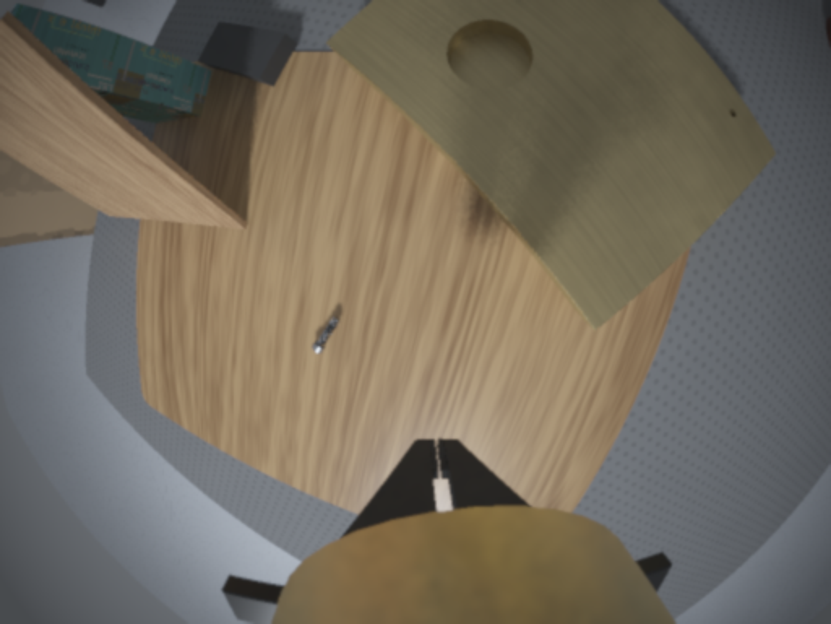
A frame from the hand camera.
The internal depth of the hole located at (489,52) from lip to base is 1.2cm.
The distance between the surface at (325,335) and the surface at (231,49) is 19.7cm.
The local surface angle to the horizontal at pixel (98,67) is 90 degrees.
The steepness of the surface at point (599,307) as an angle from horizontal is 0 degrees.
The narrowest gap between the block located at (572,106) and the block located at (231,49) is 4.7cm.
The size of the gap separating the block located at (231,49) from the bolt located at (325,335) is 15.1cm.
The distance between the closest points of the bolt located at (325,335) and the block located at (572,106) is 10.4cm.
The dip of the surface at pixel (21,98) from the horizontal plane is 65 degrees.
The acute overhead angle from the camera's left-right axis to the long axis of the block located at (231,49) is 29 degrees.
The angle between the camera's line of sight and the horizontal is 72 degrees.
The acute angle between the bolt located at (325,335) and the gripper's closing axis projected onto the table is 54 degrees.
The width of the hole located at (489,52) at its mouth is 3.8cm.
